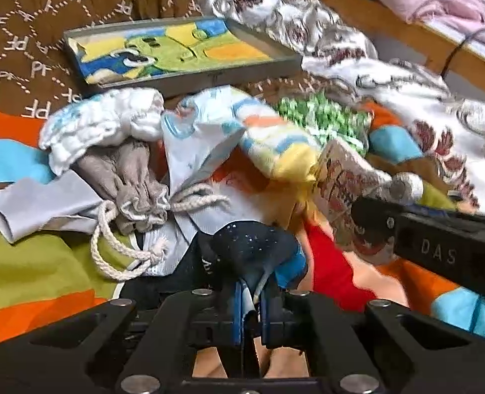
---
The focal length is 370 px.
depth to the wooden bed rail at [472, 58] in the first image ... 546 mm.
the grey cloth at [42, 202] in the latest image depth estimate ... 237 mm.
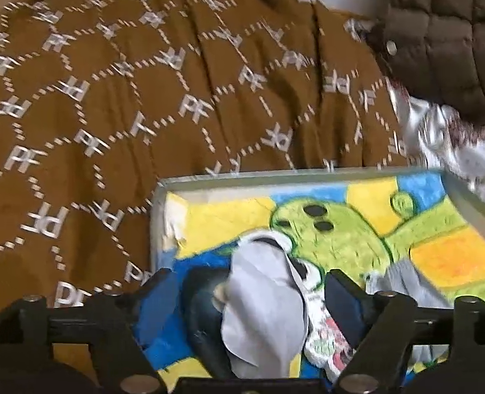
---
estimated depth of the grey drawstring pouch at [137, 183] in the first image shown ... 276 mm.
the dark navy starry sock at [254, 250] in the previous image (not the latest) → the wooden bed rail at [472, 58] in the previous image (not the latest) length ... 630 mm.
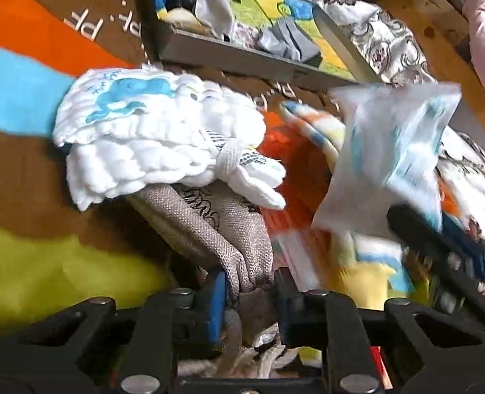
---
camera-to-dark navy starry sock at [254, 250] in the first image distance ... 147 mm.
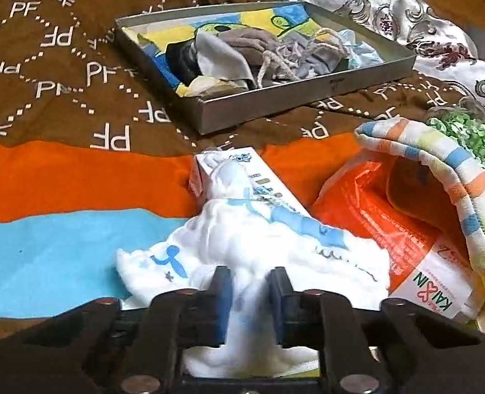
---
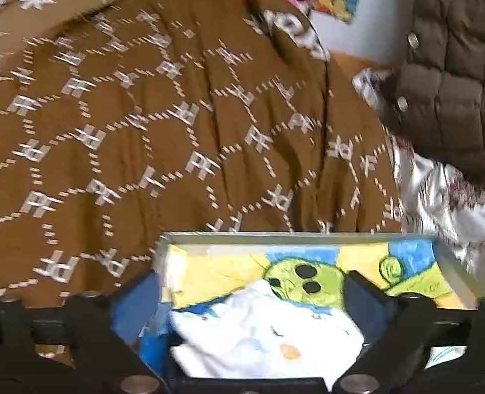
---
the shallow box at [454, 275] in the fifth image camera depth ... 406 mm.
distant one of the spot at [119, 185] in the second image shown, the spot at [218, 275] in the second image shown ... The spot at [119, 185] in the second image shown.
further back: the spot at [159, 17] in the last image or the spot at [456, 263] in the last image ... The spot at [159, 17] in the last image.
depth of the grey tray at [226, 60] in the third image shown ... 373 mm.
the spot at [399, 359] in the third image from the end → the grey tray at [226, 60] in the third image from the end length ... 351 mm.
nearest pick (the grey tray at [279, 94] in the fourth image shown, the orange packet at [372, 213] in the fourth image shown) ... The orange packet.
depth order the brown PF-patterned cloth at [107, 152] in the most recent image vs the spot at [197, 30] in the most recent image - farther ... The spot at [197, 30] in the most recent image.
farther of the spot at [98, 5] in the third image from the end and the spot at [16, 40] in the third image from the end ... The spot at [98, 5] in the third image from the end.
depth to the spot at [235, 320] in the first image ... 102 mm.
